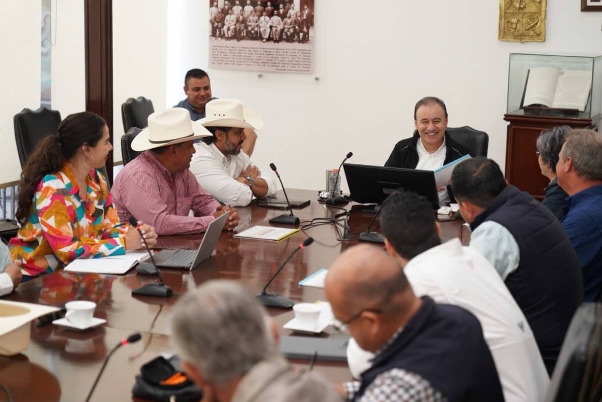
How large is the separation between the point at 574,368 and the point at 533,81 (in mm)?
4262

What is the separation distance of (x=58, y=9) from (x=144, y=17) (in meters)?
1.18

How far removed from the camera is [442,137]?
4493 mm

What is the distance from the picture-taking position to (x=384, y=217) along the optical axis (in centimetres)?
214

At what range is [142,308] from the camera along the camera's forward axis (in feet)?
7.60

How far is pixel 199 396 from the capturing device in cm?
167

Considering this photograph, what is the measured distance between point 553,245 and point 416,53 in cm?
390

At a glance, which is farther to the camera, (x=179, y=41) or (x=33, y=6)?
(x=179, y=41)

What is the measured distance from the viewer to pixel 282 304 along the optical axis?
7.73 ft

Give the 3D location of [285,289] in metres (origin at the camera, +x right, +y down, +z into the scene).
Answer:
(-0.05, 0.31, 2.56)

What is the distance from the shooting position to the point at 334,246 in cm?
324

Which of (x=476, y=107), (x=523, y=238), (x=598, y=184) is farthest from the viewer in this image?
(x=476, y=107)

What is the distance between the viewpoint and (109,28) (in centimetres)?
555

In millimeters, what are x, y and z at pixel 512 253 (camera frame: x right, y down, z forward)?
(692, 170, 2392)

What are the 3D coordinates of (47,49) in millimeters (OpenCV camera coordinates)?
(-1733, -1034, 4992)

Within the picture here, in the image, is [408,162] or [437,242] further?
[408,162]

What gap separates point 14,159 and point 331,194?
2079 millimetres

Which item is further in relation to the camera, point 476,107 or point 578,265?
point 476,107

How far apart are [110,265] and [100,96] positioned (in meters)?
3.07

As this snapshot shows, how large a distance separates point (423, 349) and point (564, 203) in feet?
6.72

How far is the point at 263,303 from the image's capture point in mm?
2371

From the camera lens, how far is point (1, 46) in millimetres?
4509

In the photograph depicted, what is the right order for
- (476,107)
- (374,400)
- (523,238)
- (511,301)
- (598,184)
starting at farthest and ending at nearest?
(476,107) → (598,184) → (523,238) → (511,301) → (374,400)
